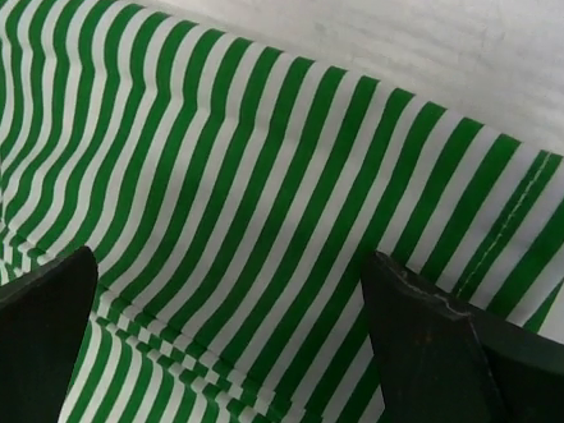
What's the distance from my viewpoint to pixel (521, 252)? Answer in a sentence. Its depth is about 13.1 cm.
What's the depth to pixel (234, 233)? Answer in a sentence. It's roughly 15.9 cm from the lens.
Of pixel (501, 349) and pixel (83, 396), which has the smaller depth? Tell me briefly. Closer: pixel (501, 349)
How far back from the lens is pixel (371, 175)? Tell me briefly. Somewhere near 14.1 cm.
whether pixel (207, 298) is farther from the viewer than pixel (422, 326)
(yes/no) Yes.
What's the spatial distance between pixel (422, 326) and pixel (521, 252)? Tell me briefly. Approximately 4.5 cm.
